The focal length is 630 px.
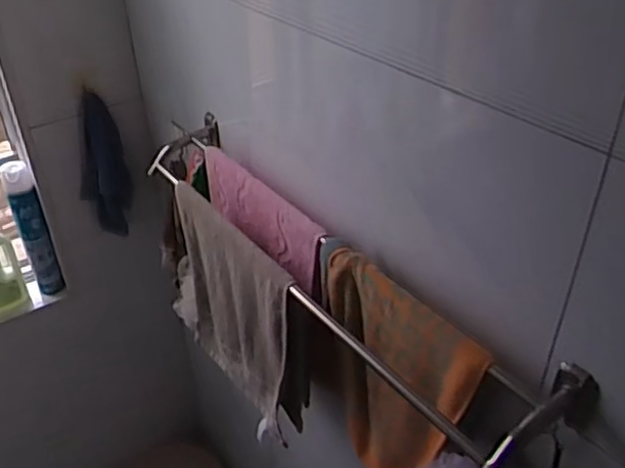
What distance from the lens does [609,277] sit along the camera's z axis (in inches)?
21.99

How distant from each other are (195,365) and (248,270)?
99.5 cm

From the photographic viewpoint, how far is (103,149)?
1345 mm

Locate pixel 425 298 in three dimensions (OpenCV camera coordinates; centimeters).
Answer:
(13.9, 8.1, 78.4)

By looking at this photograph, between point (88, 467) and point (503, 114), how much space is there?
177.2 cm

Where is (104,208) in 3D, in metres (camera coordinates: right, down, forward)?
(-0.470, -0.057, 1.402)

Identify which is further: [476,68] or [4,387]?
[4,387]

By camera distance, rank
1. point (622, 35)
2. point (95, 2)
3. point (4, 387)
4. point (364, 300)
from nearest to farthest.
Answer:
point (622, 35), point (364, 300), point (95, 2), point (4, 387)

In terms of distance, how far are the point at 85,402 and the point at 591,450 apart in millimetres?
1611

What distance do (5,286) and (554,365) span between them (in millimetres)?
1272

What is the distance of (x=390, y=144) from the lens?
74.0 centimetres

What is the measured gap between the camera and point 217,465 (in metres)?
1.906

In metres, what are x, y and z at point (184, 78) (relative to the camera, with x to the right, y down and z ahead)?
(-0.241, -0.294, 1.175)

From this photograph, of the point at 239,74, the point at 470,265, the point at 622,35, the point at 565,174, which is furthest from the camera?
the point at 239,74

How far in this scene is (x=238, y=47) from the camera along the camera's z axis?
3.225 ft

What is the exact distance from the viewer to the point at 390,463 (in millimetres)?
880

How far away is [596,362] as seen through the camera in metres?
0.603

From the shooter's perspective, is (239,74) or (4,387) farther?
(4,387)

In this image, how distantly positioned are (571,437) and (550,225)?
0.772ft

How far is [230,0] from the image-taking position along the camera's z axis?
3.128ft

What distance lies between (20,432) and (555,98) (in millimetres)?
1809

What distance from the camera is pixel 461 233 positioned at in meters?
0.693

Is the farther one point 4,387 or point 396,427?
point 4,387
